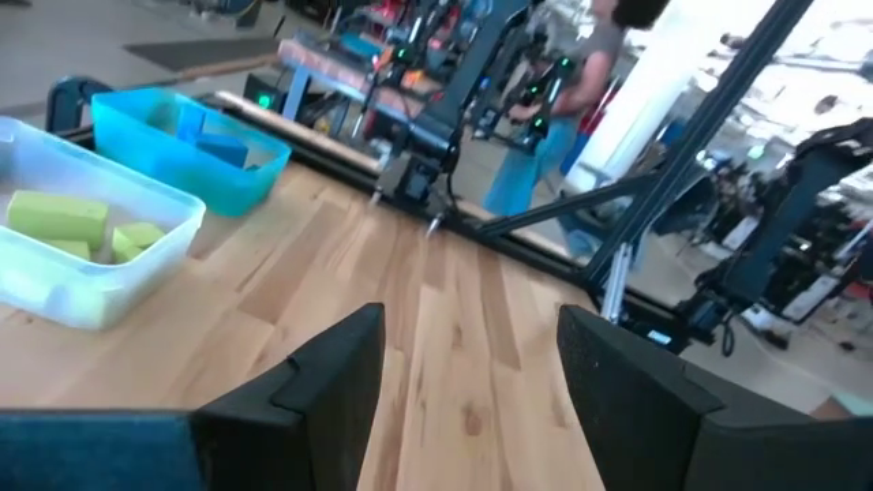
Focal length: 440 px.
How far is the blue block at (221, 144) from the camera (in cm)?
50.0
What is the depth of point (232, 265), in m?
0.442
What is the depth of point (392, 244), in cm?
63.3
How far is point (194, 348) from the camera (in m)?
0.340
